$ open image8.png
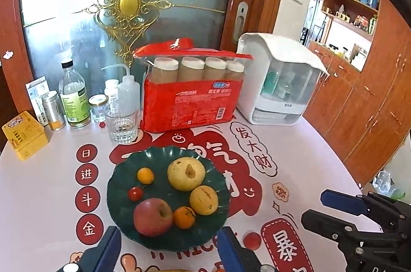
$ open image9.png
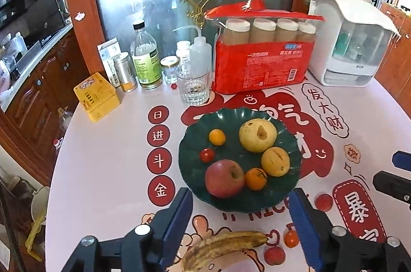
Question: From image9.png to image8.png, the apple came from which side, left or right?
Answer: Right.

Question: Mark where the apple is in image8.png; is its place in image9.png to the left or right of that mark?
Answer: Right.

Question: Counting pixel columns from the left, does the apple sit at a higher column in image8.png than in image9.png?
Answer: No.

